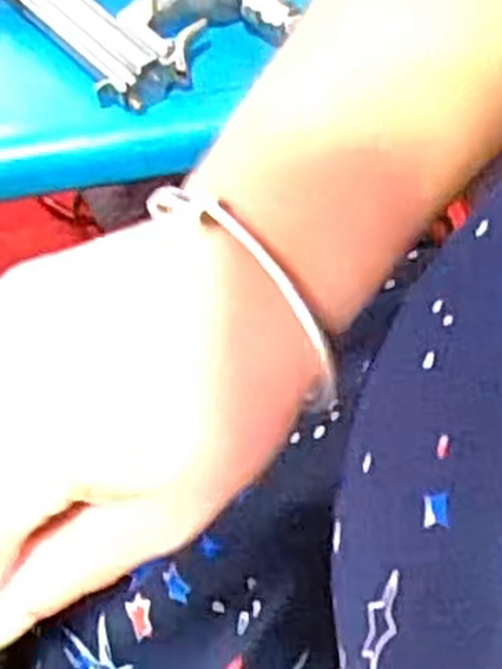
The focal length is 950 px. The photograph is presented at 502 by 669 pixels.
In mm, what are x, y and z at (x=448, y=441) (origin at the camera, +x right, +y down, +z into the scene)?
(35, 19, 176)

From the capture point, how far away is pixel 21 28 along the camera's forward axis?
1.981 feet

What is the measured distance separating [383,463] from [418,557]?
2.7 cm

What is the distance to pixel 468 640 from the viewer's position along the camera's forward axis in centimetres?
16.0

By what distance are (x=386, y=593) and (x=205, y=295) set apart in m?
0.09

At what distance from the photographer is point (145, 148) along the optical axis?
555 millimetres

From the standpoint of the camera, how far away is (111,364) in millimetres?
240

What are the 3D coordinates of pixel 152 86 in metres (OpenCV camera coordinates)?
(-0.057, -0.143, 0.543)

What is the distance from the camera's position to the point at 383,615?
0.18 meters

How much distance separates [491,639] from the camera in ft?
0.52

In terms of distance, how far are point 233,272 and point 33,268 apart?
6.0 centimetres

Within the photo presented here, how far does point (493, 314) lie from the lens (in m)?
0.18

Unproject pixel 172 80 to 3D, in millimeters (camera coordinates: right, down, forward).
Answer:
(-46, -148, 549)

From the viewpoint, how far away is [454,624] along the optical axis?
0.16 metres

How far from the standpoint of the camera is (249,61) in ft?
2.01

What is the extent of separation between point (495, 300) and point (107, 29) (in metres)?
0.43
